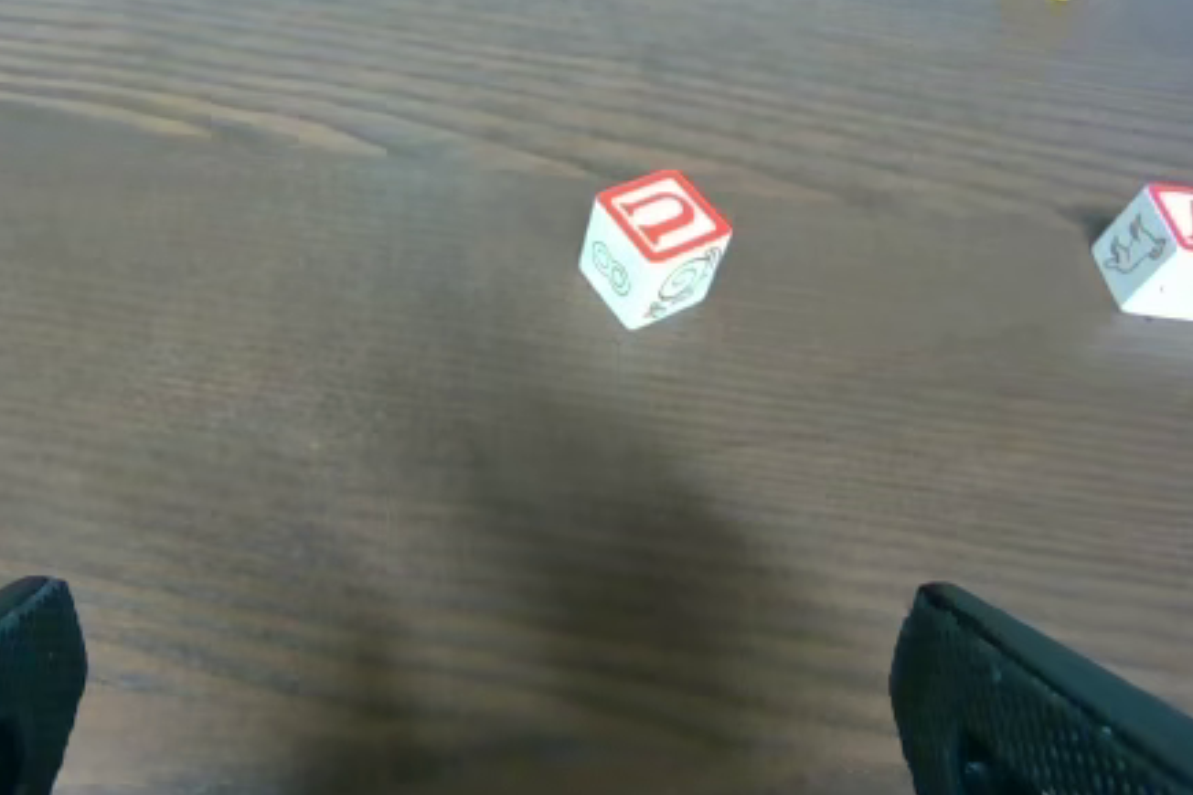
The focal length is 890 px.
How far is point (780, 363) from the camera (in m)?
0.265
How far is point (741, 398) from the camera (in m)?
0.256
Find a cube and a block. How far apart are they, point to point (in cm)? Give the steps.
Cube: pixel (1183, 256), depth ≈ 26.8 cm
Block: pixel (659, 231), depth ≈ 25.2 cm
Difference across the image ≈ 16.3 cm
Depth difference = 26.8 − 25.2 = 1.6 cm
Total distance = √(difference across the image² + depth difference²) = √(16.3² + 1.6²) = 16.4 cm
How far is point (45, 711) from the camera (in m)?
0.089
